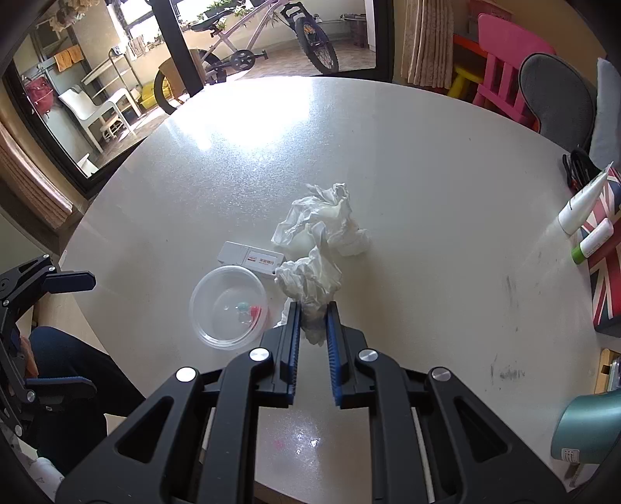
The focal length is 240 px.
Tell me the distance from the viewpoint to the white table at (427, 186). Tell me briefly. The white table at (427, 186) is at a depth of 0.207 m.
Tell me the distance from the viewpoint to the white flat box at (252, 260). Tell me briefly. The white flat box at (252, 260) is at a depth of 0.185 m.
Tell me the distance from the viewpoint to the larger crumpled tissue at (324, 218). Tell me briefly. The larger crumpled tissue at (324, 218) is at a depth of 0.166 m.
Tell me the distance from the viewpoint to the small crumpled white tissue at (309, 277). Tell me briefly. The small crumpled white tissue at (309, 277) is at a depth of 0.115 m.
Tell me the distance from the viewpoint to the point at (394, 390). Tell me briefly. The point at (394, 390) is at a depth of 0.061 m.
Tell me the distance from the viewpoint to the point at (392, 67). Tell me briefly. The point at (392, 67) is at a depth of 1.053 m.
